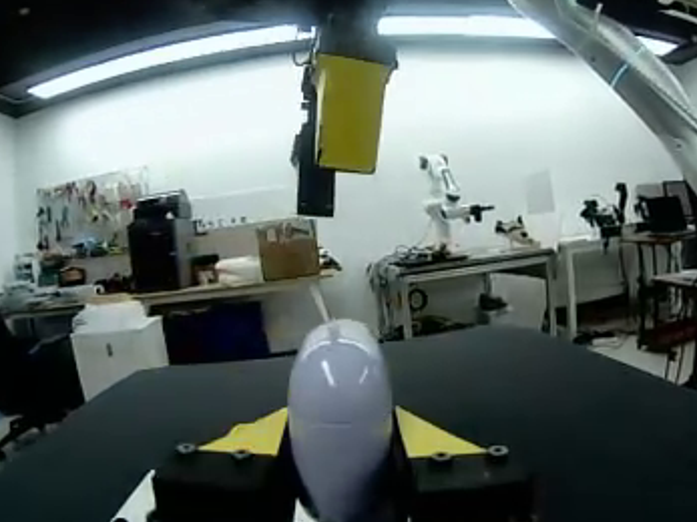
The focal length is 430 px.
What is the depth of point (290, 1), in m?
0.190
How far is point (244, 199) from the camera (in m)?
3.074
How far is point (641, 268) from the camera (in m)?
2.315
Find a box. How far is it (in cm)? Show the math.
Location: (290, 239)
Edge pixels: (285, 219), (291, 277)
Span in the image = √((291 - 285)² + (277 - 219)²) = 58 px
Physical span ≈ 34.3 cm
Depth = focal length · physical span / span in the image = 430 · 34.3 / 58 = 254.3 cm
